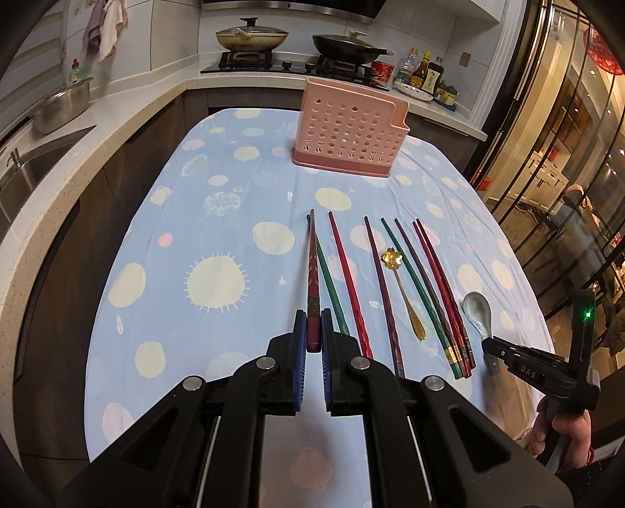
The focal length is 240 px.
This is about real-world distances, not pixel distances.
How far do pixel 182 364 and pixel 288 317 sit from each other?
110mm

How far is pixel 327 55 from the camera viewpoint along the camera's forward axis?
80.0 cm

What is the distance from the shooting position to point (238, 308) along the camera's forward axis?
0.218 metres

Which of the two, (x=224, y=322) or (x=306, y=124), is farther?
(x=306, y=124)

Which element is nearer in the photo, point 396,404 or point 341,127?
point 396,404

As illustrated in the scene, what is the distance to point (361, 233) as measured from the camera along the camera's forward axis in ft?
1.022

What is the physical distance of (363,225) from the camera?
1.060 ft

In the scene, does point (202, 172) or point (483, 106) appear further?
point (483, 106)

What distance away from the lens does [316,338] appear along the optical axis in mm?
113

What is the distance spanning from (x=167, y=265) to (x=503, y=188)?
2.881 m

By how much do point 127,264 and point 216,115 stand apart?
435 mm

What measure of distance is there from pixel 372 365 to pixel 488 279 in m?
0.356

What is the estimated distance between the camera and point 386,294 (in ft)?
0.835

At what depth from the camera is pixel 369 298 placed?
252mm

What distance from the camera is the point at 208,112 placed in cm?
70.5

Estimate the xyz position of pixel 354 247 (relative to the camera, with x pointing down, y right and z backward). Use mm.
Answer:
(-7, 51, -294)

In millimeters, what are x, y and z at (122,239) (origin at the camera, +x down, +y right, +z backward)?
(-32, -428, -415)

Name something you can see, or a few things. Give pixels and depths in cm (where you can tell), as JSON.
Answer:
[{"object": "pink perforated utensil holder", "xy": [346, 129], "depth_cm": 34.1}, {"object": "dark red chopstick", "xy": [313, 274]}, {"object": "gold flower spoon", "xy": [392, 259], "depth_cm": 28.5}, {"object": "blue dotted cloth", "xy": [219, 235], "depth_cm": 26.7}, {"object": "sink", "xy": [24, 172]}]
